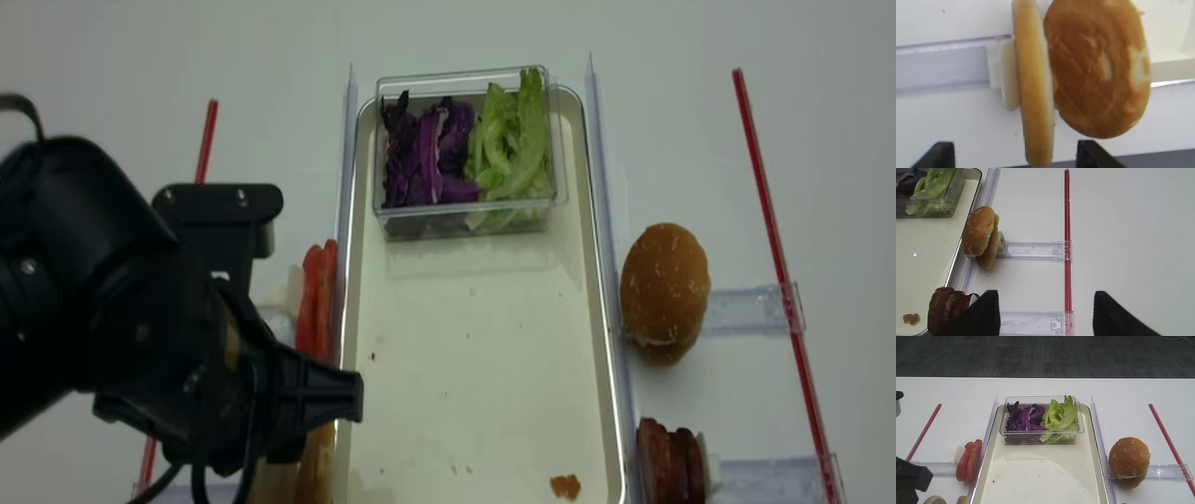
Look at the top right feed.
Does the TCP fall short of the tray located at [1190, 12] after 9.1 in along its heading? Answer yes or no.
No.
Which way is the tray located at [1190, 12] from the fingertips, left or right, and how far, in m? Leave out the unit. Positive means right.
0.123
